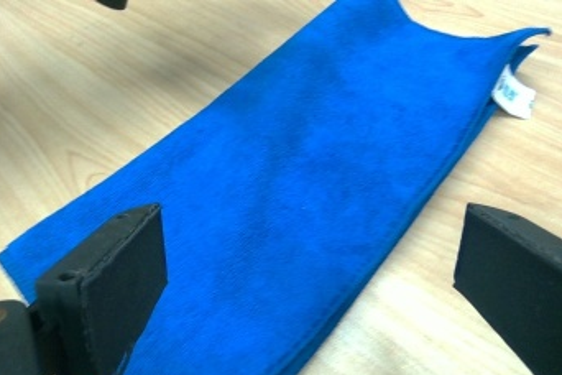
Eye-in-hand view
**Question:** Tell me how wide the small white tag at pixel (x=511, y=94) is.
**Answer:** The true width of the small white tag at pixel (x=511, y=94) is 1.1 in.

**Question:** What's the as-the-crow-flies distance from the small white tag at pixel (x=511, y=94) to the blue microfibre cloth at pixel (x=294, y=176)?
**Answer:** Taking depth into account, the small white tag at pixel (x=511, y=94) and the blue microfibre cloth at pixel (x=294, y=176) are 5.5 in apart.

